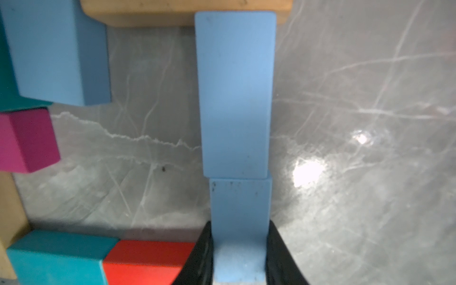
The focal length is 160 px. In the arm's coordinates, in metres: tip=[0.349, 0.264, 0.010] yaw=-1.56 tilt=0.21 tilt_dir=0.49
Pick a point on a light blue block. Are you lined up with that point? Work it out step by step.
Light blue block: pixel (240, 209)
Spot straight below the gripper: (239, 232)
Offset right in the picture ~ 0.001 m
Offset up in the picture ~ 0.025 m
Picture right, in the arm's axes = (cos(yaw), sin(yaw)) = (cos(-1.56), sin(-1.56)) = (0.011, -1.000)
Picture up, in the arm's axes = (-sin(yaw), cos(yaw)) = (1.000, 0.011)
Move = offset right * picture right + offset up * picture up = 0.001 * (0.011, -1.000) + 0.025 * (1.000, 0.011) = (0.025, -0.001) m
New position = tip + move = (0.349, 0.264) + (0.025, -0.001) = (0.374, 0.263) m
Distance to move = sqrt(0.025**2 + (-0.001)**2) = 0.025 m
Lined up (within 0.02 m)? 0.025 >= 0.02, so no
